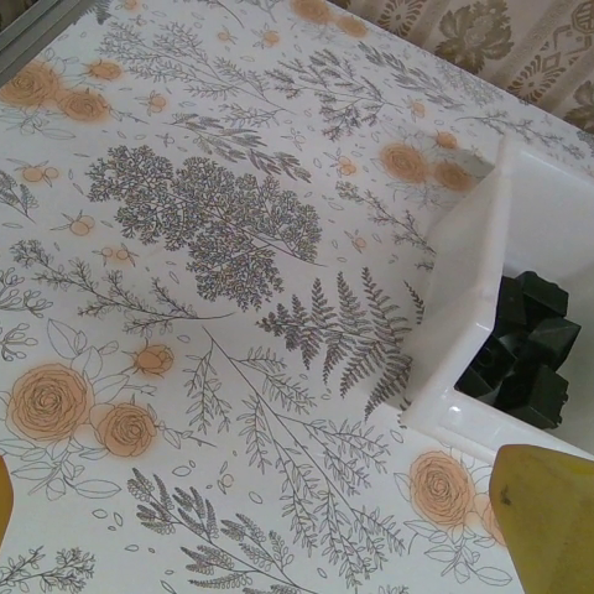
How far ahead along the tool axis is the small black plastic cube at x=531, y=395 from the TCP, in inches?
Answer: 5.8 in
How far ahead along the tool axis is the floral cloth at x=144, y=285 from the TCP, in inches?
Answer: 7.3 in
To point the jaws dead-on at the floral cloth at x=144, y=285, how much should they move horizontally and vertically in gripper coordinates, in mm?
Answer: left: 59 mm and down: 44 mm
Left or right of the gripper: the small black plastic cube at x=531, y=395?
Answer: right
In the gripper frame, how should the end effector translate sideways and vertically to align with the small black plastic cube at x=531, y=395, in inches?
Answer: right: 6.3 in and down: 3.7 in
